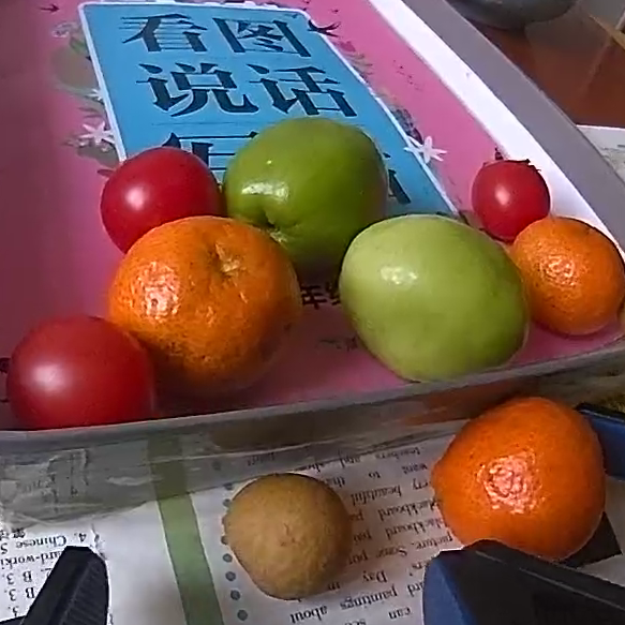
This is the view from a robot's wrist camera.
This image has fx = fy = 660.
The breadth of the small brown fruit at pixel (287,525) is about 1 inch.
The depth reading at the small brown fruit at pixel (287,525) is 5 inches.
